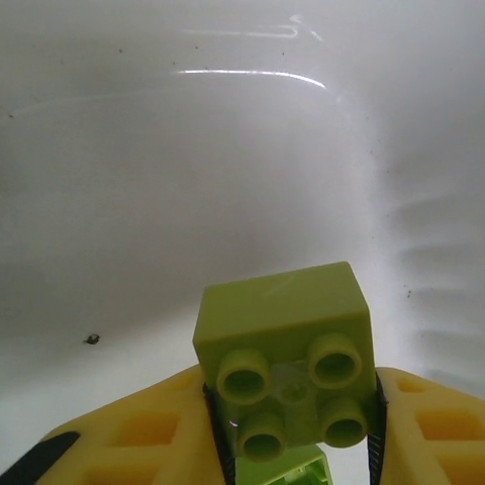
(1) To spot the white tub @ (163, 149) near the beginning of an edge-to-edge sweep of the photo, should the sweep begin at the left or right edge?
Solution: left
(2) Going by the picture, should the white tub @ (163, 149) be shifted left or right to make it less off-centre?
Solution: right
